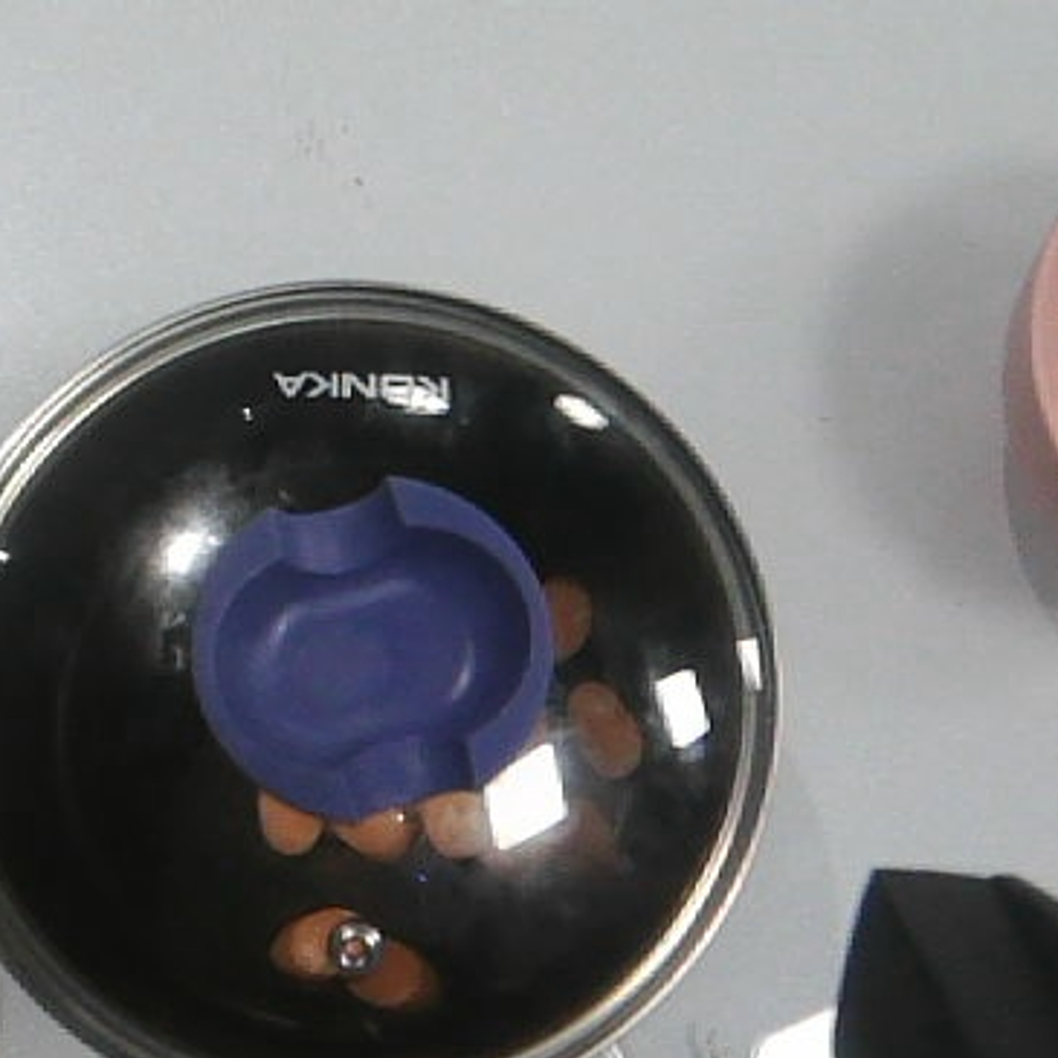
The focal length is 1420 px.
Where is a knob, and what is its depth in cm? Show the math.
Location: (372, 656)
Edges: (199, 697), (546, 603)
Apparent size = √((546 − 199)² + (697 − 603)²) = 360 px
Actual size ≈ 6.0 cm
Distance = focal length × actual size ÷ apparent size = 1420 × 6.0 ÷ 360 = 23.7 cm
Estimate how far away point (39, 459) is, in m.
0.29
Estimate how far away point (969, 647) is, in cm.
38.4
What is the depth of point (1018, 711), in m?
0.38
